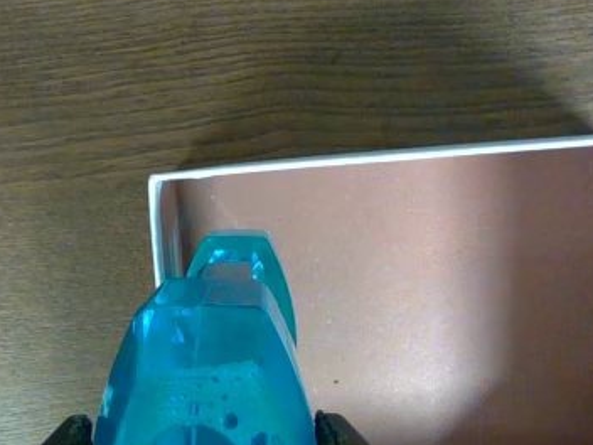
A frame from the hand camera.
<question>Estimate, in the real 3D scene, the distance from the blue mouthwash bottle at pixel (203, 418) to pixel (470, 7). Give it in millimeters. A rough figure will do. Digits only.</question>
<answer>232</answer>
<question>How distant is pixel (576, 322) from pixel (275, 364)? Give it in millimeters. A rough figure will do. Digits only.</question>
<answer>231</answer>
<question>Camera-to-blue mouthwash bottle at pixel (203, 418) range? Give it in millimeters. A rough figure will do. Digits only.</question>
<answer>73</answer>
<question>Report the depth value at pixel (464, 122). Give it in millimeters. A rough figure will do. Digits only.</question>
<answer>256</answer>
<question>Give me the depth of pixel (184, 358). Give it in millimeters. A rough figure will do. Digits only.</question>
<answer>77</answer>
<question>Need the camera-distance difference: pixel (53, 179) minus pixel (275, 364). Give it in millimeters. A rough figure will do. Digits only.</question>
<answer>151</answer>
